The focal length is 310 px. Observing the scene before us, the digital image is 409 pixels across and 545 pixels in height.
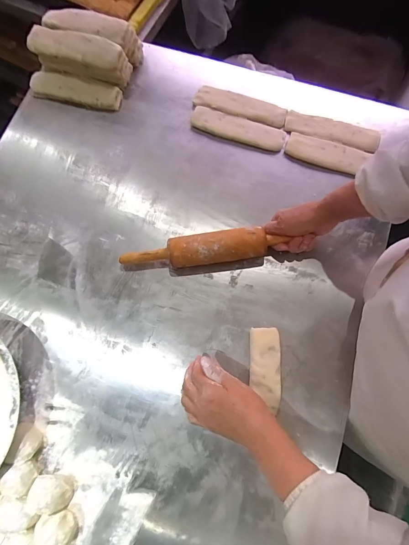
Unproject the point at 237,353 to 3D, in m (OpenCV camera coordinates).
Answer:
(0.056, 0.137, 0.521)

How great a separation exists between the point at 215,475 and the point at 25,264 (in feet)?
1.617

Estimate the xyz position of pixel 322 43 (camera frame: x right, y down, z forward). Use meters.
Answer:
(0.452, -0.881, 1.173)

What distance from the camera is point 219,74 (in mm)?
683

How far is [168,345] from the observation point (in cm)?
52.9

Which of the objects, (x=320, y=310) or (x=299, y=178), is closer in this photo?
(x=320, y=310)

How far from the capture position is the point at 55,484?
44.7cm

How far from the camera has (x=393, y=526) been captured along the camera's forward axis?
0.954 ft

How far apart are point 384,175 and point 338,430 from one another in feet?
1.274

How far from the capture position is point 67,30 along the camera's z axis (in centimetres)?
61.5

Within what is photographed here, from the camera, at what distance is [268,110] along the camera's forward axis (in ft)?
2.069

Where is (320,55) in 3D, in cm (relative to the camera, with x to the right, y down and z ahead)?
(45.7, -85.6, 120.6)

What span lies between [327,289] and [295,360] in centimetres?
13.7

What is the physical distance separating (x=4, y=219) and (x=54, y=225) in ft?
0.329

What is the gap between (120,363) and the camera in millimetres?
519

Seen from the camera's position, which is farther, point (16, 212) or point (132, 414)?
point (16, 212)

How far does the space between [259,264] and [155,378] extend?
0.269 m

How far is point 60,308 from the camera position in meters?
0.549

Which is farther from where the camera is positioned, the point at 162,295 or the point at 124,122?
the point at 124,122

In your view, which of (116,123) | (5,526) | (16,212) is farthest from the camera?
(116,123)

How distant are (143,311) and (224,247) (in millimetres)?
183

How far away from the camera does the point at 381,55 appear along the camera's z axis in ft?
3.672

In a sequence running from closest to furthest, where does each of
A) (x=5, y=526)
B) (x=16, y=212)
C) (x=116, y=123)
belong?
(x=5, y=526) < (x=16, y=212) < (x=116, y=123)
